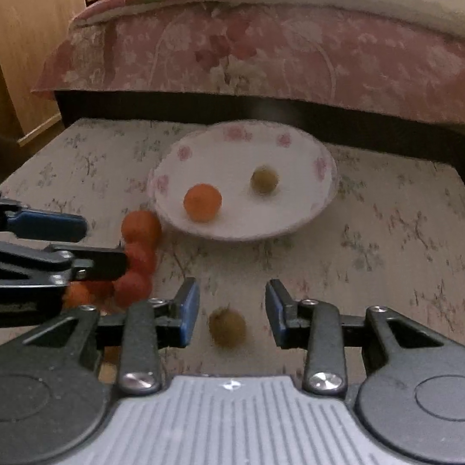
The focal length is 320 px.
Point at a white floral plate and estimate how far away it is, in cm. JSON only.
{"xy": [222, 155], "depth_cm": 35.5}
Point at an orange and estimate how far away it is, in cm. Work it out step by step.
Pixel: (202, 199)
Endpoints: (185, 194), (218, 211)
Span in the image = √((218 − 185)² + (211 − 194)²) = 37 px
Real span ≈ 3.2 cm
Distance from the camera = focal length × real span / span in the image = 320 × 3.2 / 37 = 27.7 cm
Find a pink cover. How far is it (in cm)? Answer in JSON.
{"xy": [336, 57], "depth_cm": 31.1}
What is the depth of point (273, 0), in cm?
30.8
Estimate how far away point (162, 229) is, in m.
0.296
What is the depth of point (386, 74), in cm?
29.3
